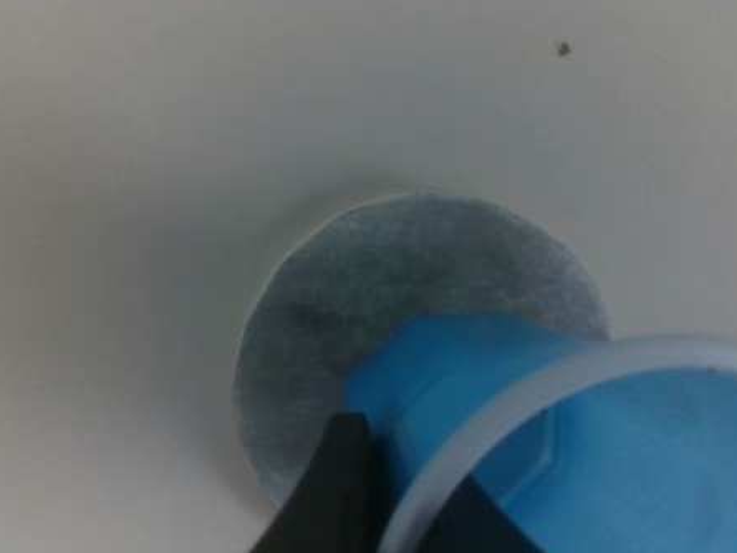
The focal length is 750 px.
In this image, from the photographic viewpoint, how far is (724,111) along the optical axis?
0.186 meters

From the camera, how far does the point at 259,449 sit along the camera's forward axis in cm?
16.2

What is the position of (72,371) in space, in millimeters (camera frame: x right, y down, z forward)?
(-63, 20, 161)

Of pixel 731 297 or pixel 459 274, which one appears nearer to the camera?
pixel 459 274

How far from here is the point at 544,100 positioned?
0.174 metres

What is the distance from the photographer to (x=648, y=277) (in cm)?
18.0

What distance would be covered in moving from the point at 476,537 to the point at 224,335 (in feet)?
0.314

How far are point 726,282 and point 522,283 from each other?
0.195 ft

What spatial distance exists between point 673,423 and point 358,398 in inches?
2.76

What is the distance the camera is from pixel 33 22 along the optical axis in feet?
0.511

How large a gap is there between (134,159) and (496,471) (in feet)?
0.332

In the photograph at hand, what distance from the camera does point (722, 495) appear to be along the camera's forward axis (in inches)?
6.21

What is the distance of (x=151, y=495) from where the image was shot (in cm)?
16.7

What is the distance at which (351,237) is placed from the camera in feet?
0.526

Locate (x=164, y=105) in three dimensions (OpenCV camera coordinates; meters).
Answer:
(-0.043, -0.037, 0.161)

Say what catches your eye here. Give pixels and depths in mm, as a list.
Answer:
- mat (380, 315): 161 mm
